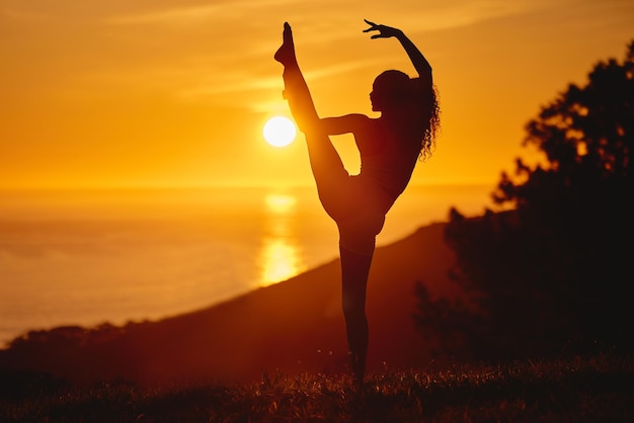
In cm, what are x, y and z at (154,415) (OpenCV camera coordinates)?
(-140, 176, 649)

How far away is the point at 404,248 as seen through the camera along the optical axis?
50656 mm

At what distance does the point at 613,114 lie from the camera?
23281mm

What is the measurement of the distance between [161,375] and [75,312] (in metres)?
46.0

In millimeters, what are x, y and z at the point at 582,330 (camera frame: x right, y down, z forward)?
(7760, 3473, 21984)

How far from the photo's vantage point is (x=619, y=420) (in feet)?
16.8

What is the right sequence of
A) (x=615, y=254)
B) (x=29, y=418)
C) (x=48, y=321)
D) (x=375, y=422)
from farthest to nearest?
(x=48, y=321), (x=615, y=254), (x=29, y=418), (x=375, y=422)

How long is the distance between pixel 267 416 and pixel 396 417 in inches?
40.6

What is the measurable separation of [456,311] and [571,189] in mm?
5520

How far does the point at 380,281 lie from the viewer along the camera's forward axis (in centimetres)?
4603

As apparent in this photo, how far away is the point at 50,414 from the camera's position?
21.9 ft

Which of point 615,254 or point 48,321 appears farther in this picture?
point 48,321

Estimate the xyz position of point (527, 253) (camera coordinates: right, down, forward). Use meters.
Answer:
(6.71, 1.34, 24.05)

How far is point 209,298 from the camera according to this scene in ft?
260

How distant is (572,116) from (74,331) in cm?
3974

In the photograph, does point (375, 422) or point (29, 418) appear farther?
point (29, 418)

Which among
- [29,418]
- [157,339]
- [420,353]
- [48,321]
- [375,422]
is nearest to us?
[375,422]

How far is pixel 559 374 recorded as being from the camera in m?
6.59

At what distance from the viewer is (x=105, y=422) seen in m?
6.25

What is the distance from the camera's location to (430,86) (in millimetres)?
6609

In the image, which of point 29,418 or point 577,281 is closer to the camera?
point 29,418

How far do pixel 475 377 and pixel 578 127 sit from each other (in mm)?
18532

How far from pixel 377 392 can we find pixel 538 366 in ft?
5.95
